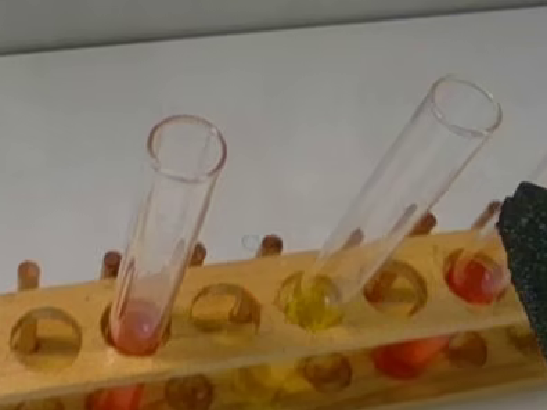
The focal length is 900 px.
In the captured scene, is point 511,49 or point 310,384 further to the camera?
point 511,49

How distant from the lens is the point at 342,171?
456 mm

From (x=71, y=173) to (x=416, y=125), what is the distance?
225 millimetres

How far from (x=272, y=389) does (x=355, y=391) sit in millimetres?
34

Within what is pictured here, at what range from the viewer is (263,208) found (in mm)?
433

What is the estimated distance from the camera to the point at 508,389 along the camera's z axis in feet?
1.316

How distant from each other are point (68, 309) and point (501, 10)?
35.7cm

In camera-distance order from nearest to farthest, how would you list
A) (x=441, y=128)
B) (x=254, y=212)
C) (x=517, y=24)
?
1. (x=441, y=128)
2. (x=254, y=212)
3. (x=517, y=24)

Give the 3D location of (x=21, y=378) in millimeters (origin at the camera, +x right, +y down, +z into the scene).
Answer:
(-78, 54, 268)

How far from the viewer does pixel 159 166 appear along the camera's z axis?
0.206 meters

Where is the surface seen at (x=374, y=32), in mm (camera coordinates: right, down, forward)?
(52, -94, 516)

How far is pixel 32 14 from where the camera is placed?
0.439 metres

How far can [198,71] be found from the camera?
1.554ft

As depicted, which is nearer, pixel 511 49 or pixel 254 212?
pixel 254 212

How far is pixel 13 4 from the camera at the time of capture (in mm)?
430

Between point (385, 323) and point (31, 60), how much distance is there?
244 millimetres

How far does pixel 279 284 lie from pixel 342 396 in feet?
0.287

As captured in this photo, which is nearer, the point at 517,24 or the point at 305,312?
the point at 305,312

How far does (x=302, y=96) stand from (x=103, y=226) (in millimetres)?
133

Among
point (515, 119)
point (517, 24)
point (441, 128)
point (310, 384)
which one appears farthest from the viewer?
point (517, 24)

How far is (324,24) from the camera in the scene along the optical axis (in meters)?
0.515

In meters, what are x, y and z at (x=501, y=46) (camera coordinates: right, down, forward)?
(0.121, -0.087, 0.531)

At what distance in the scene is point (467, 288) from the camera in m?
0.321
